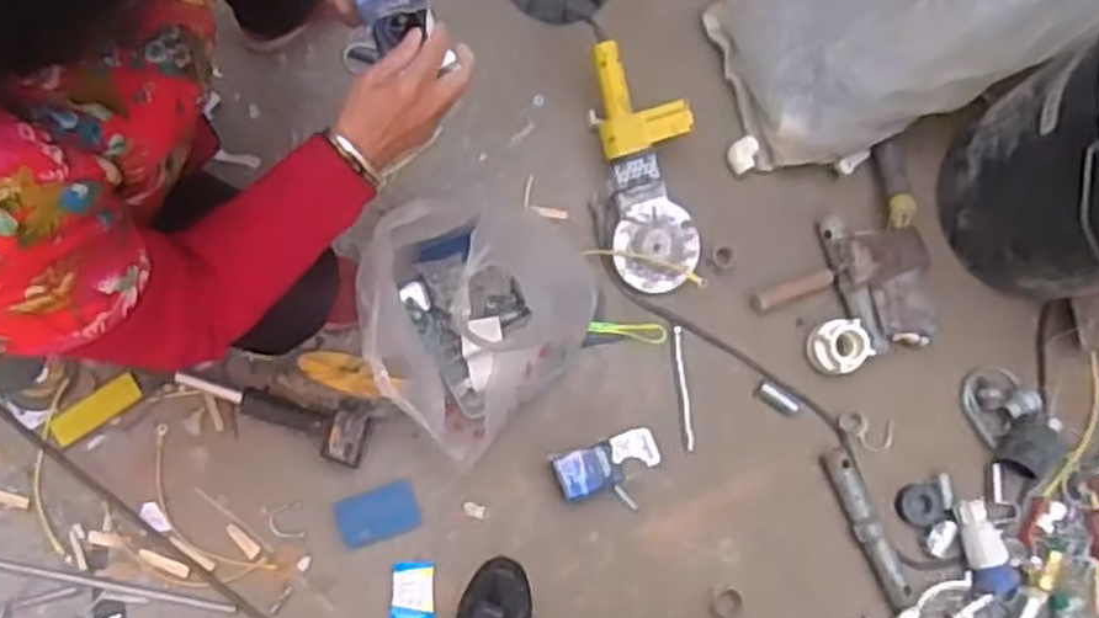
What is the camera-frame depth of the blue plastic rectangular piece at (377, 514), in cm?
121.3
